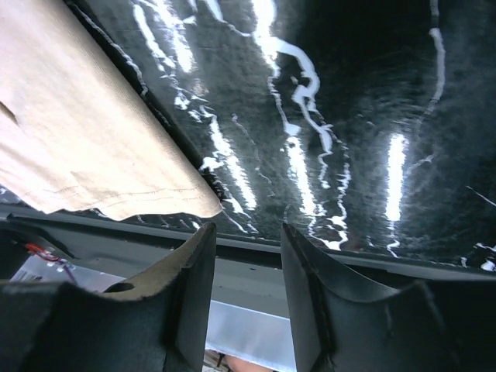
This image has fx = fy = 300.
What is the lateral distance, with direction, from the gripper tips to the tan cloth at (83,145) (millimeters)? A rough figure will do.
104 mm to the left
what's the forward distance to the tan cloth from the fingertips along the tool axis
(in millimeters) A rough figure will do.
~63 mm
